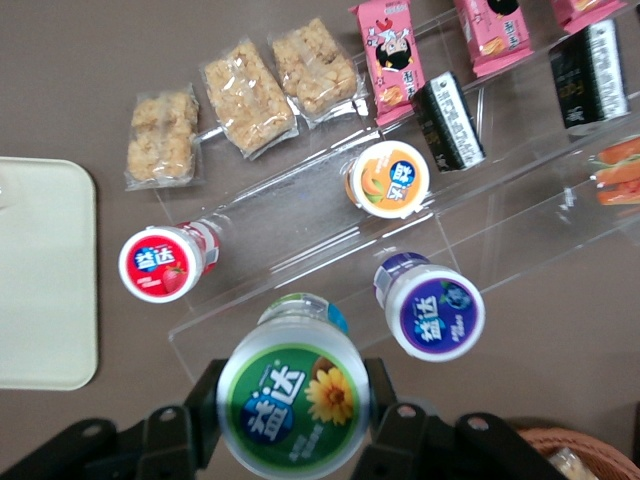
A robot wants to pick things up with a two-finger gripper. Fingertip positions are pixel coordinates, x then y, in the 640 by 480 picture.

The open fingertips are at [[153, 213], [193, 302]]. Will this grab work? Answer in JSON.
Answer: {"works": true}

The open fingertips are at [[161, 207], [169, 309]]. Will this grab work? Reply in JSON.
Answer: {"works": true}

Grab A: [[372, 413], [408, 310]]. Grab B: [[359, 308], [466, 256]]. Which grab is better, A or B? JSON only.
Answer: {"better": "B", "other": "finger_hits_object"}

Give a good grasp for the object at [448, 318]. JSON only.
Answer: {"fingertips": [[382, 344], [464, 260]]}

